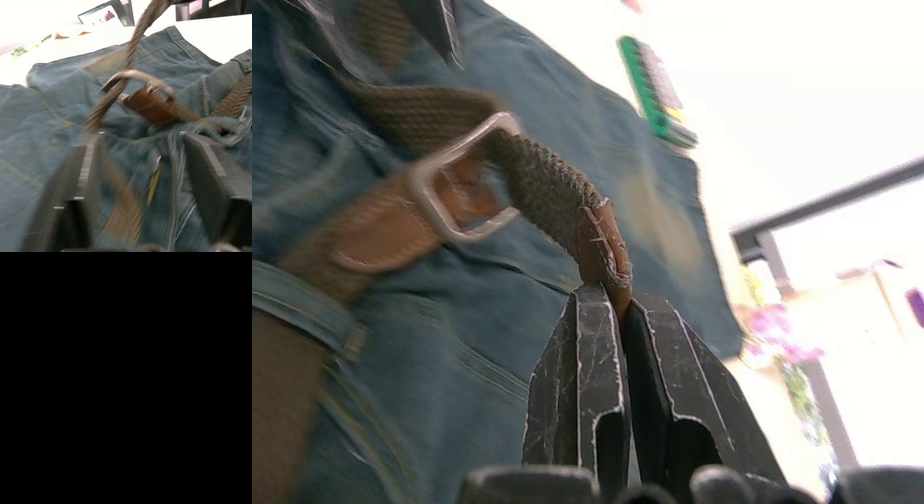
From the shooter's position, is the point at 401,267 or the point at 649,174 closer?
the point at 401,267

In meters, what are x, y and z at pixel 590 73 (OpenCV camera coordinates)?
(0.004, -0.185, 0.432)

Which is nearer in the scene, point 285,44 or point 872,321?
point 285,44

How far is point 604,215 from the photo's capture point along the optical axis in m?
0.10

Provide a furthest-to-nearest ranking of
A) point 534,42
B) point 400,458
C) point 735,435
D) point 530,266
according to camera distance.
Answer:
point 534,42 → point 530,266 → point 400,458 → point 735,435

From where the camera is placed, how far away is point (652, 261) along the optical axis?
1.208 feet

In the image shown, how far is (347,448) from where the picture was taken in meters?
0.13

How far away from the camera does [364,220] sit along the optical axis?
5.87 inches

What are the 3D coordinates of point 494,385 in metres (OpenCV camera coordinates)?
(-0.044, 0.063, 0.196)

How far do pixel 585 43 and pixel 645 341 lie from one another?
17.72 inches

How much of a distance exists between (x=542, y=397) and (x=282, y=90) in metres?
0.17

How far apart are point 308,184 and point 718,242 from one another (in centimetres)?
48.5

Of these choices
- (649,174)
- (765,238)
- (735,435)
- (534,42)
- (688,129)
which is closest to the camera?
(735,435)

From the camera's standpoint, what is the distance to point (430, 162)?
0.483 ft

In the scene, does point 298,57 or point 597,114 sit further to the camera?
point 597,114

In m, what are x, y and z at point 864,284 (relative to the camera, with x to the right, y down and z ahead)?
(0.276, 0.033, 0.412)

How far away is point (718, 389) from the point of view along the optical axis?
2.55 inches

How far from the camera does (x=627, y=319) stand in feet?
0.27

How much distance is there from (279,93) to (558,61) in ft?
0.85

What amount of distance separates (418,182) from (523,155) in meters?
0.04

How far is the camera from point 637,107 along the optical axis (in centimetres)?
50.3

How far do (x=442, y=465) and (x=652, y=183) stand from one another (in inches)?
13.32

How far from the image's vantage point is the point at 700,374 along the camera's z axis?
0.219ft
